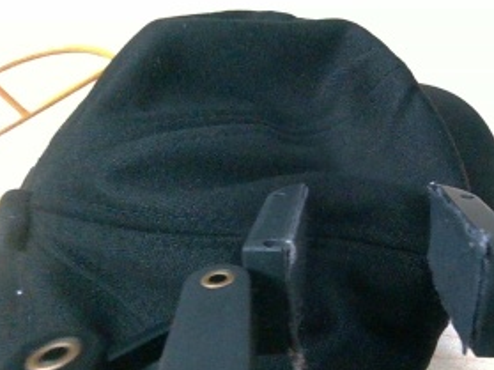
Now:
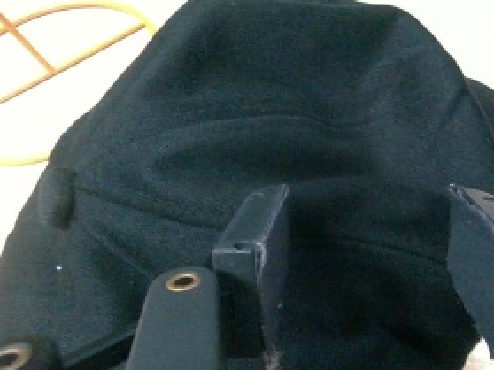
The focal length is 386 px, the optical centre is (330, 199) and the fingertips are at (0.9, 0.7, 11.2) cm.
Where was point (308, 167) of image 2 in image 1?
[266, 171]
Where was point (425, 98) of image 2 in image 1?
[378, 100]
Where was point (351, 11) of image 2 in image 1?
[301, 26]
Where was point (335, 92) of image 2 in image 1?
[292, 103]
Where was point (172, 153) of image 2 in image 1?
[126, 164]
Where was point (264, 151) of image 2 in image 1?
[220, 158]
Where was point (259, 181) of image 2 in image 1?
[216, 186]
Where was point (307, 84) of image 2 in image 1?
[263, 96]
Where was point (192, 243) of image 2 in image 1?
[148, 250]
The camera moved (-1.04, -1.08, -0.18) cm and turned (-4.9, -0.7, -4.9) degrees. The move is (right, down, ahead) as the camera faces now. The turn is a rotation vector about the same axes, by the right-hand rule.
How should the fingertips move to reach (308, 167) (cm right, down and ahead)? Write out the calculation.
In image 1: (266, 171)
Lens distortion: small
Without the rotation = (266, 171) rotated by (4.9, 0.7, 4.9) degrees = (274, 132)
Shift in y = 132 − 167 = -35 px
Pixels from centre = 132 − 199 = -67 px
Depth = (focal length × move down − pixels from centre × move ahead) ÷ shift = (386 × (-1.08) − (-67) × (-0.18)) ÷ (-35) = (-416.88 − 12.06) ÷ (-35) = -428.94 ÷ (-35) = 12.3 cm
Right of the camera = (x − centre x) × depth ÷ focal length = (308 − 330) × 12.3 ÷ 386 = -0.7 cm
Down from the camera = (y − centre y) × depth ÷ focal length = (167 − 199) × 12.3 ÷ 386 = -1.0 cm
From the fingertips = (right, down, depth) − fingertips = (-0.7, -1.0, 12.3) − (0.9, 0.7, 11.2) = (-1.6, -1.7, 1.1) cm
Would the fingertips close on that exact spot? no
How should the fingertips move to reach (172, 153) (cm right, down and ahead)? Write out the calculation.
In image 1: (126, 164)
Lens distortion: small
Without the rotation = (126, 164) rotated by (4.9, 0.7, 4.9) degrees = (134, 113)
Shift in y = 113 − 153 = -40 px
Pixels from centre = 113 − 199 = -86 px
Depth = (focal length × move down − pixels from centre × move ahead) ÷ shift = (386 × (-1.08) − (-86) × (-0.18)) ÷ (-40) = (-416.88 − 15.48) ÷ (-40) = -432.36 ÷ (-40) = 10.8 cm
Right of the camera = (x − centre x) × depth ÷ focal length = (172 − 330) × 10.8 ÷ 386 = -4.4 cm
Down from the camera = (y − centre y) × depth ÷ focal length = (153 − 199) × 10.8 ÷ 386 = -1.3 cm
From the fingertips = (right, down, depth) − fingertips = (-4.4, -1.3, 10.8) − (0.9, 0.7, 11.2) = (-5.3, -2.0, -0.4) cm
Would the fingertips close on that exact spot? no
